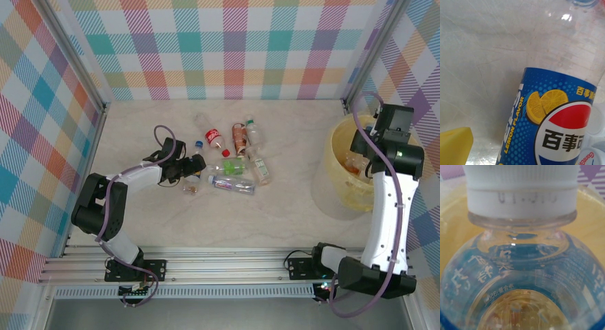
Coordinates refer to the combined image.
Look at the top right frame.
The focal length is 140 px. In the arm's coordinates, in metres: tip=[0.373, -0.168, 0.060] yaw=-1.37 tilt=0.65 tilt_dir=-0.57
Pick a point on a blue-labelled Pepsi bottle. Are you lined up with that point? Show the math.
Blue-labelled Pepsi bottle: at (558, 113)
Spot straight below the gripper: (540, 134)
Gap right in the image ≈ 0.003 m
Gap up in the image ≈ 0.018 m
Image right, in the arm's axes = (cos(yaw), sin(yaw)) = (cos(-1.37), sin(-1.37)) = (0.199, -0.980)
Image up, in the arm's axes = (-sin(yaw), cos(yaw)) = (0.980, 0.199)
Move = gap right × image right + gap up × image up = 0.003 × (0.199, -0.980) + 0.018 × (0.980, 0.199) = (0.018, 0.001) m
New position = tip + move = (0.373, -0.168) + (0.018, 0.001) = (0.391, -0.167) m
Distance to move = √(0.018² + 0.001²) = 0.018 m
Lined up (within 0.02 m)? 0.018 < 0.02, so yes
